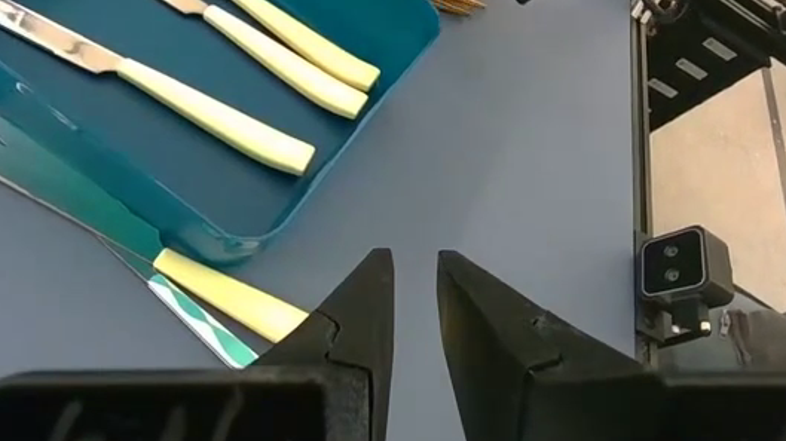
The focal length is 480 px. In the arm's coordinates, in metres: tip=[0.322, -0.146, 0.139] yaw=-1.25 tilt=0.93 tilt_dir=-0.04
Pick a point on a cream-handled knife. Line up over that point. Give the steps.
Cream-handled knife: pixel (214, 291)
Spot straight below the gripper: (267, 359)
Offset right in the image ≈ -0.029 m
Offset up in the image ≈ 0.027 m
Image right, in the arm's axes = (cos(yaw), sin(yaw)) = (cos(-1.25), sin(-1.25)) = (0.315, -0.949)
Image up, in the arm's axes = (-sin(yaw), cos(yaw)) = (0.949, 0.315)
Move = offset right × image right + offset up × image up = -0.029 × (0.315, -0.949) + 0.027 × (0.949, 0.315) = (0.016, 0.036) m
New position = tip + move = (0.322, -0.146) + (0.016, 0.036) = (0.338, -0.110) m
Distance to move = √(0.016² + 0.036²) = 0.039 m
Lined up to begin with (within 0.02 m)? 0.039 ≥ 0.02, so no
